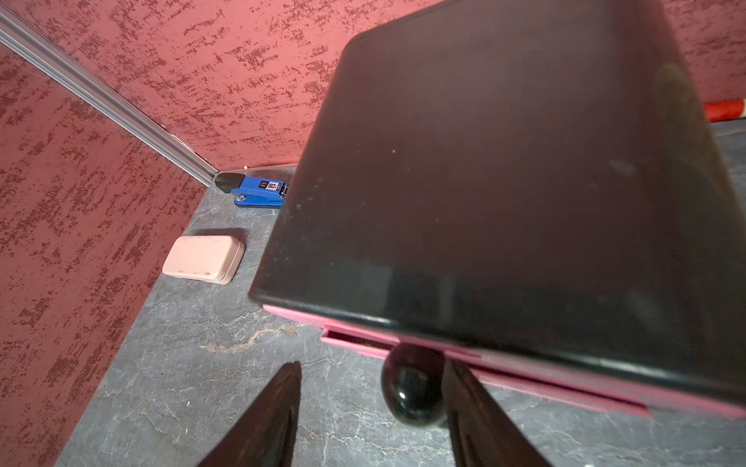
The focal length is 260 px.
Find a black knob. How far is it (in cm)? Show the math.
Position in the image: (413, 365)
Endpoints: (381, 385), (440, 384)
Size in the image = sqrt((440 - 381)^2 + (385 - 384)^2) = 59 px
True size ≈ 2.1 cm
Distance from the camera = focal length * true size / size in the image = 260 * 2.1 / 59 = 9.3 cm
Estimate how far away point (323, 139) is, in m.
0.16
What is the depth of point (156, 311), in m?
0.47
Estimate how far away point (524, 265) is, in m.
0.08
